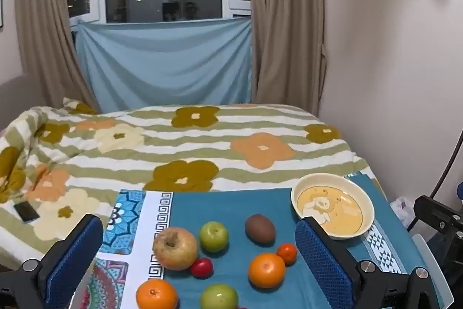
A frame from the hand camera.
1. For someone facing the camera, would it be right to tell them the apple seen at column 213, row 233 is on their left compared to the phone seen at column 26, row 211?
yes
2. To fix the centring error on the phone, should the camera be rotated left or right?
left
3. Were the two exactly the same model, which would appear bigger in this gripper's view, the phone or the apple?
the apple
